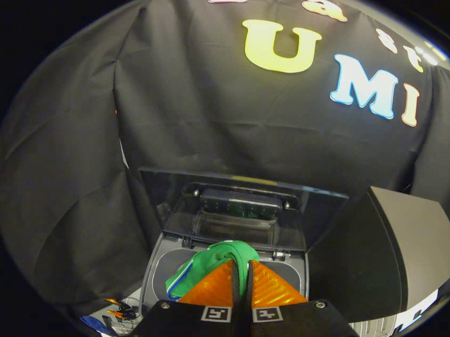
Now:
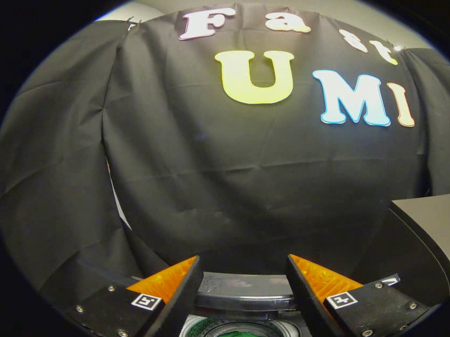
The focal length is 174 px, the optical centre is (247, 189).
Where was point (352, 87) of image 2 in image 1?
[369, 77]
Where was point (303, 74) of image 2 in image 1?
[326, 54]
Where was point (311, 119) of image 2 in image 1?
[321, 94]
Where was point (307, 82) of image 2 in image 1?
[327, 61]
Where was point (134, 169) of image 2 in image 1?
[144, 116]
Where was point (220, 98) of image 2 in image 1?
[239, 59]
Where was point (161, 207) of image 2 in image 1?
[164, 152]
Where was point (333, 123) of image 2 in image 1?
[340, 102]
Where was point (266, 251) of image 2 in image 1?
hidden
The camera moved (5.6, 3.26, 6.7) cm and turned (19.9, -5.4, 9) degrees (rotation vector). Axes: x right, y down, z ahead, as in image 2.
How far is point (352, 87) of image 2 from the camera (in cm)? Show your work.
Same point in image 1: (369, 77)
Lens distortion: too large to triangulate
Estimated depth: about 53.6 cm
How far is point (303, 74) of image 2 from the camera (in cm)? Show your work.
Same point in image 1: (326, 54)
Lens distortion: too large to triangulate
Estimated depth: about 54.9 cm
